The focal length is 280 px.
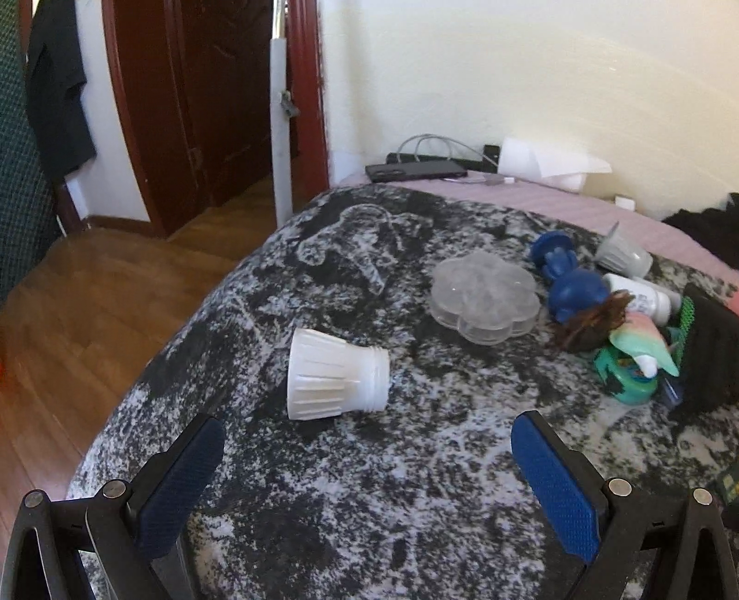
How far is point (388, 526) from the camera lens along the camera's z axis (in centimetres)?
15.9

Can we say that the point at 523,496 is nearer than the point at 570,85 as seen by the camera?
Yes

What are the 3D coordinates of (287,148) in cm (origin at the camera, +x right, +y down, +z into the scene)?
(-16.9, -34.6, 63.0)

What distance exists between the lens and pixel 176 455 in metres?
0.075

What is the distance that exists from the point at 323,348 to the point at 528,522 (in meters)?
0.165

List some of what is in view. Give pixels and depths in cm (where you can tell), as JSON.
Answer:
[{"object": "clear flower-shaped box", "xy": [485, 299]}, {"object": "black-and-white mottled cloth", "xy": [370, 485], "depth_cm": 17.8}, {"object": "green jar", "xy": [628, 376], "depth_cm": 19.6}, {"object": "grey cup", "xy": [624, 255], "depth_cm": 27.7}, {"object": "white bottle", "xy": [642, 295], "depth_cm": 23.5}, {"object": "phone", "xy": [416, 171], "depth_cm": 51.1}]

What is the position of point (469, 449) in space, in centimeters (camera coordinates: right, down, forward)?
(6.5, 8.7, 19.0)

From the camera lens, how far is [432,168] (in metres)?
0.518

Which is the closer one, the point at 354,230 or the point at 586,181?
the point at 354,230

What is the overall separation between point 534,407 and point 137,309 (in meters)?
1.250

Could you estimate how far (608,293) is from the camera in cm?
24.0

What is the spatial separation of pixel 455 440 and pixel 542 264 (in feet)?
0.696

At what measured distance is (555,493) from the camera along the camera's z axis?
67 millimetres

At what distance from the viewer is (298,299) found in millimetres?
295

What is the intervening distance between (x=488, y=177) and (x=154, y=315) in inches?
42.31

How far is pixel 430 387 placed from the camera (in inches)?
8.89

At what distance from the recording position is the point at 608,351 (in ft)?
0.703

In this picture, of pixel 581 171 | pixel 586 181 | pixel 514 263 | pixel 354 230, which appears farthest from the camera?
pixel 586 181
